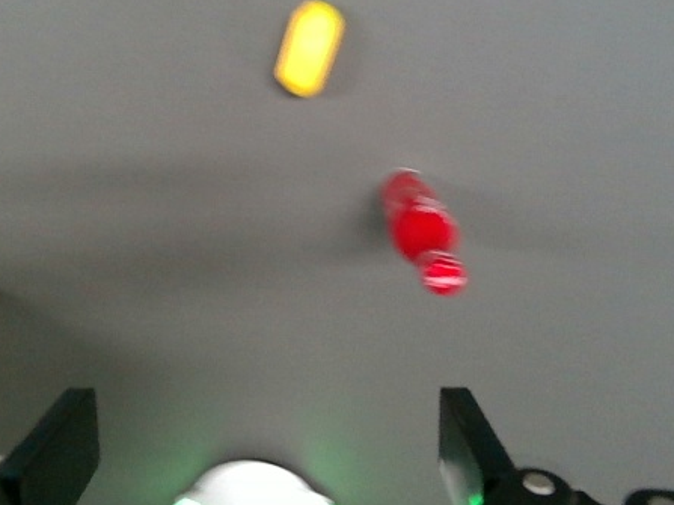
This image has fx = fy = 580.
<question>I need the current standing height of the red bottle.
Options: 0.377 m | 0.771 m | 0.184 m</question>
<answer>0.184 m</answer>
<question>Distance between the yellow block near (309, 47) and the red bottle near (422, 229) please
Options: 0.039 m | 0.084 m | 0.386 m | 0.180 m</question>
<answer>0.180 m</answer>
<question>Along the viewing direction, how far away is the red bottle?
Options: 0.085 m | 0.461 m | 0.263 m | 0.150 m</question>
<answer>0.461 m</answer>
